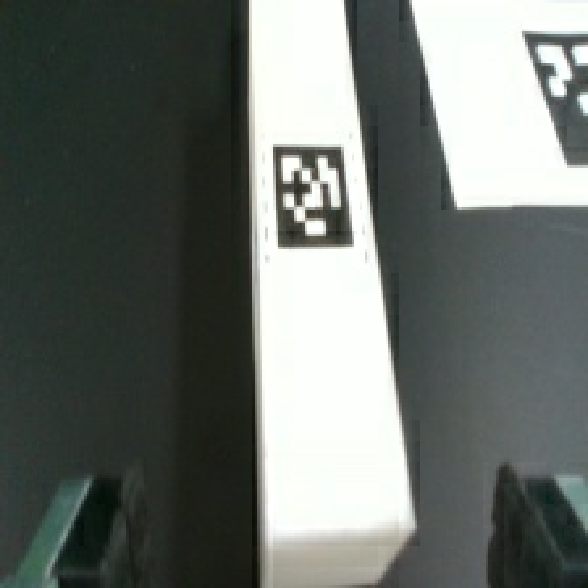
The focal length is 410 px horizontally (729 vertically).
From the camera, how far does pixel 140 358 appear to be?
0.401ft

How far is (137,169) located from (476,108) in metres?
0.134

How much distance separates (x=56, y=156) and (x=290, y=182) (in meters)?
0.089

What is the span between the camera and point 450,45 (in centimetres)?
18.5

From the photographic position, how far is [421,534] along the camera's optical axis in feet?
0.375

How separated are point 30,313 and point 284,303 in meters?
0.081

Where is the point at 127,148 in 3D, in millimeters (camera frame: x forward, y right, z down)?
(147, -61, -28)

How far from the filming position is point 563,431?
5.07 inches

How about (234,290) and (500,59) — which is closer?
(234,290)

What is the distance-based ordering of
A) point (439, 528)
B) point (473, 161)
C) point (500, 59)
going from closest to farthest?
point (439, 528) < point (473, 161) < point (500, 59)

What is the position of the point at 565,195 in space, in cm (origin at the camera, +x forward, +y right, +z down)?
(16.2, 10.4, -2.1)

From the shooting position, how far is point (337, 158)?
0.371 ft

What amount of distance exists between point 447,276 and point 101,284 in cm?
11.4

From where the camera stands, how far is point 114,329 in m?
0.124

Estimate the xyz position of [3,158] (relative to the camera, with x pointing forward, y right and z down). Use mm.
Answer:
(141, -100, -25)

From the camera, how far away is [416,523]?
115 mm

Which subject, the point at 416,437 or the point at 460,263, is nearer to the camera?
the point at 416,437

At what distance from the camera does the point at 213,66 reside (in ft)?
0.543

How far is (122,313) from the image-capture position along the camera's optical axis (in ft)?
0.415

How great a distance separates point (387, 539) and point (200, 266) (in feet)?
0.257

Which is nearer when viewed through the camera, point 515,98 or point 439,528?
point 439,528

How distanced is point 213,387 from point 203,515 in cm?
2.1

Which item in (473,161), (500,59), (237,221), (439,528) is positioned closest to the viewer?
(439,528)
